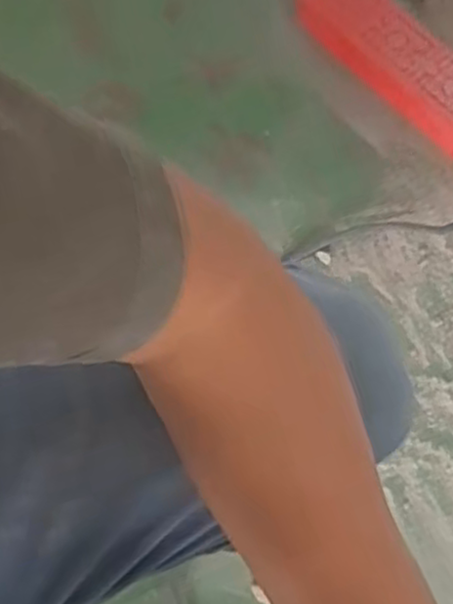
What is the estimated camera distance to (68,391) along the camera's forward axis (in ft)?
1.235

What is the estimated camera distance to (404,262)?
29.84 inches

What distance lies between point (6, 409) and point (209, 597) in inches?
15.98

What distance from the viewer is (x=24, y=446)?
377mm

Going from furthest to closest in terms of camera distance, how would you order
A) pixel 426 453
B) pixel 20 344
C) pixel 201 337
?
pixel 426 453 → pixel 201 337 → pixel 20 344

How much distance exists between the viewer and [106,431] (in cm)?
38.2

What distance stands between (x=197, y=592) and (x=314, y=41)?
59.3cm

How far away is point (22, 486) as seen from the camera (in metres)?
0.379

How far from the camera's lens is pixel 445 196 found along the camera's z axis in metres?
0.769

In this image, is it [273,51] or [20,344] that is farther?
[273,51]

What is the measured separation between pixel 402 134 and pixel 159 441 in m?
0.524

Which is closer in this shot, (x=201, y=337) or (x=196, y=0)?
(x=201, y=337)

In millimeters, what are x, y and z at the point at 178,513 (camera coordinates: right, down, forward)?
(-25, 108, 386)

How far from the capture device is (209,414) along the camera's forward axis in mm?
296

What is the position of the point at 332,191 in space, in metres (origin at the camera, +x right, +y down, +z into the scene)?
(0.118, -0.123, 0.784)

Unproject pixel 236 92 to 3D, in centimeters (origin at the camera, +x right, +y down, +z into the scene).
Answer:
(1.2, -24.5, 82.0)

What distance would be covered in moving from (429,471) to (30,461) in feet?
1.469

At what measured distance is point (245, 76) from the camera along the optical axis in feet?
2.697

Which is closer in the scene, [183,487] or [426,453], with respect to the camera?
[183,487]

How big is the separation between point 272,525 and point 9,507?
14.2 cm

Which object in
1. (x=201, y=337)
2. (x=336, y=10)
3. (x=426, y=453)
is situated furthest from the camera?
(x=336, y=10)

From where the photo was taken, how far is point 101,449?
15.08 inches

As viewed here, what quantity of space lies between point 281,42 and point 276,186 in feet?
0.577
